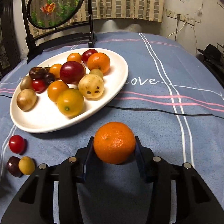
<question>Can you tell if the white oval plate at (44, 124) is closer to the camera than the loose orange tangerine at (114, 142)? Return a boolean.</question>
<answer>False</answer>
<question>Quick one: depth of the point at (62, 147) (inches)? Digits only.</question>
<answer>4.8</answer>
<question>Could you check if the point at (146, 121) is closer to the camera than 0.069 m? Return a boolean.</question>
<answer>False</answer>
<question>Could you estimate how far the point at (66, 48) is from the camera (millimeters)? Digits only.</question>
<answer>384</answer>
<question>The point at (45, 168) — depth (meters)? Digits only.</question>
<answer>0.062</answer>
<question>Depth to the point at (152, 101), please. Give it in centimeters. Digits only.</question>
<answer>15.7</answer>
